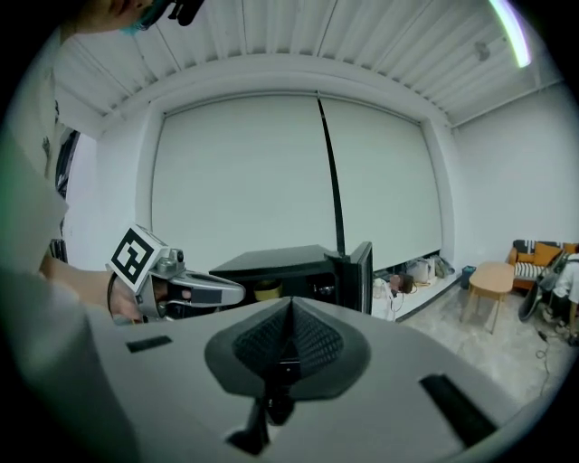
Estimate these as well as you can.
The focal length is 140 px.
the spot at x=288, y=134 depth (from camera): 1141 mm
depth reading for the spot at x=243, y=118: 1074 mm
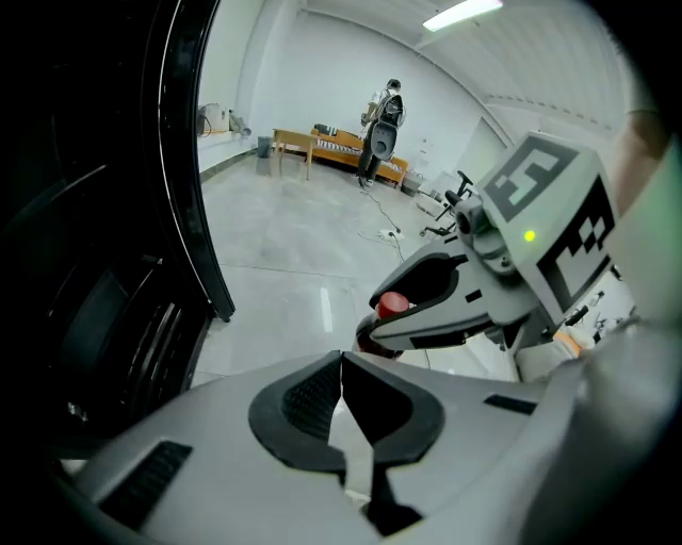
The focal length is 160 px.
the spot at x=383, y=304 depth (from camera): 140 mm
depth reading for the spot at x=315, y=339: 503 mm
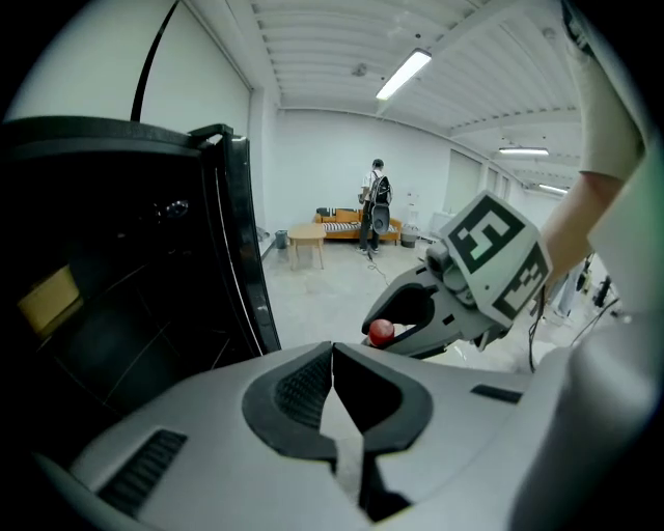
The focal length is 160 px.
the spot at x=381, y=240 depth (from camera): 3677 mm
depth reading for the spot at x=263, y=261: 2337 mm
